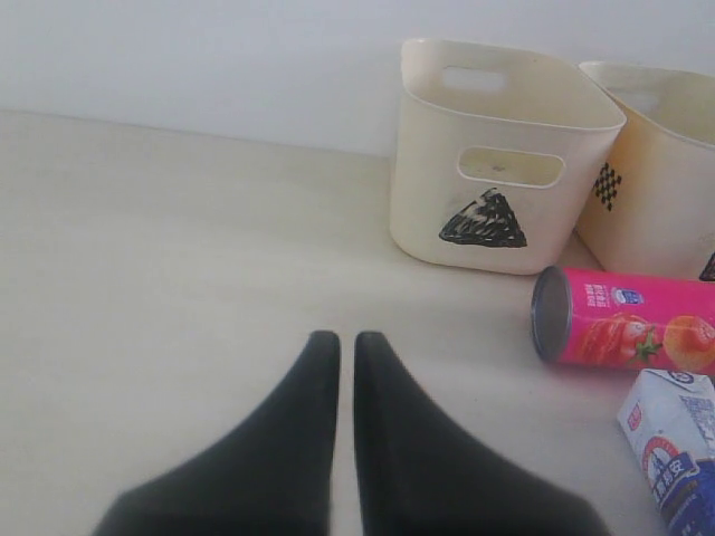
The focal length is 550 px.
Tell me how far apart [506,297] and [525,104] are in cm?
27.0

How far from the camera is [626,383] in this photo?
0.391 m

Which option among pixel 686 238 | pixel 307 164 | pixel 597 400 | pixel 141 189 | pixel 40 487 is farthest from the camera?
pixel 307 164

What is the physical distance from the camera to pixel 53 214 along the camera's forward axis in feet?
1.642

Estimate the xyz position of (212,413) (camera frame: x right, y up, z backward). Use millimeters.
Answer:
(-86, -103, -334)

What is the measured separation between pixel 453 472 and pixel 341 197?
0.531m

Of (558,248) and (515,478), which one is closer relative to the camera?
(515,478)

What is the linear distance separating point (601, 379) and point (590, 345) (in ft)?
0.138

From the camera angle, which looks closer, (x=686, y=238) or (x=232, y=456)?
(x=232, y=456)

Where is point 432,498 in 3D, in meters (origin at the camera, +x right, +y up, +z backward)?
(0.008, -0.025, -0.054)

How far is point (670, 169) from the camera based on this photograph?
43.1 centimetres

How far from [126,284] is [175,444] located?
159 millimetres

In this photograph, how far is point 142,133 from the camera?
0.672m

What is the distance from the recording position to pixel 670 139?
42.6 cm

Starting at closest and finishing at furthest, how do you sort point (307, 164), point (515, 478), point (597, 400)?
1. point (515, 478)
2. point (597, 400)
3. point (307, 164)

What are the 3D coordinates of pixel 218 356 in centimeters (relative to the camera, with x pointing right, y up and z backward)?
(-9.3, -7.7, -37.3)

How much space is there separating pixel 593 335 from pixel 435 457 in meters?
0.334

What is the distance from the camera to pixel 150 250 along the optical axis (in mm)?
469

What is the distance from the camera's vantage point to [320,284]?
452 mm

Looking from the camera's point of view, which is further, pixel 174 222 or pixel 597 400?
pixel 174 222

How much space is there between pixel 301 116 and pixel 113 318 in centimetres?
36.2

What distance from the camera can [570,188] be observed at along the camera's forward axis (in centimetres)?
43.5

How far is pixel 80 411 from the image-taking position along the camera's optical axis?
326 millimetres
